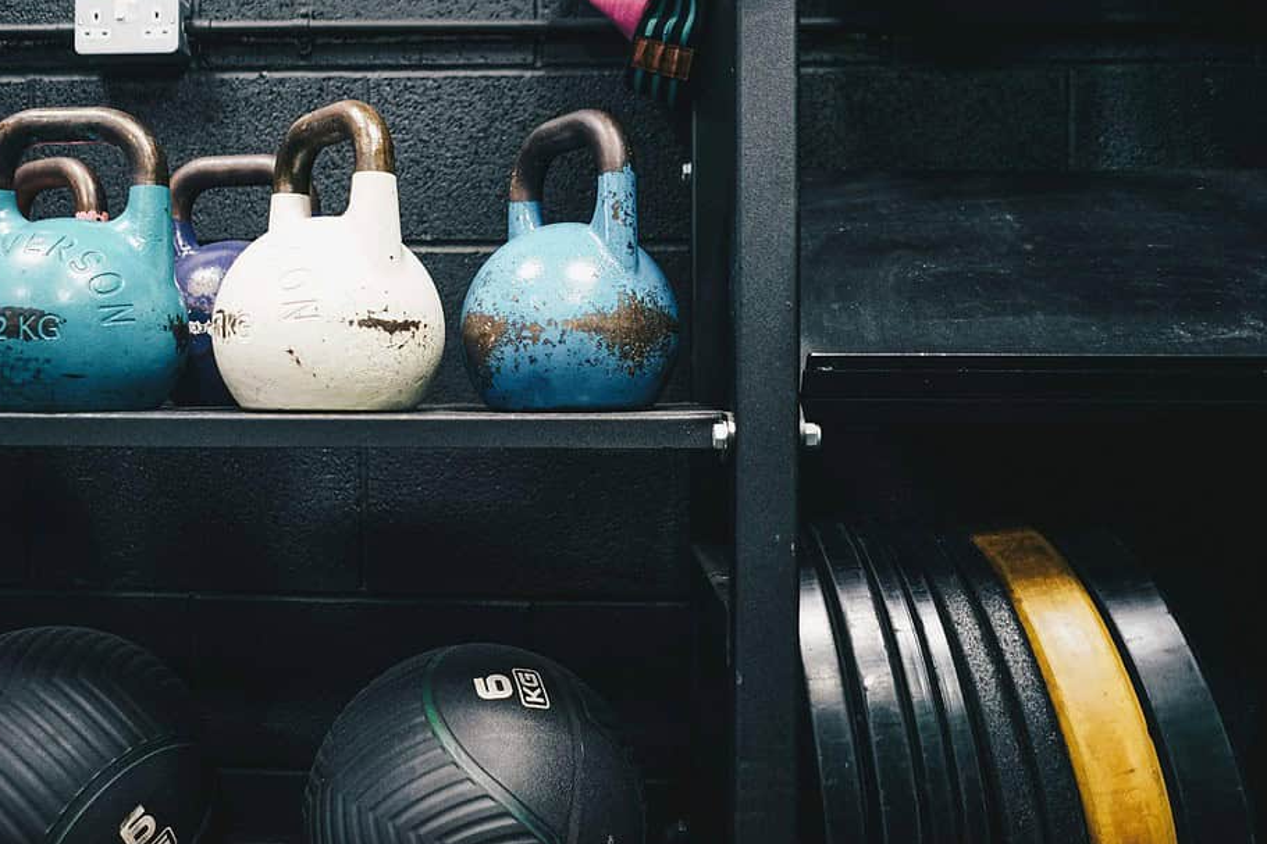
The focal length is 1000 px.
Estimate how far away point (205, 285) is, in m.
1.125
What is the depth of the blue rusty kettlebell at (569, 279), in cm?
95.0
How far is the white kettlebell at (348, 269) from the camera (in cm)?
93.0
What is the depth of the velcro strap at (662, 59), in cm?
124.3
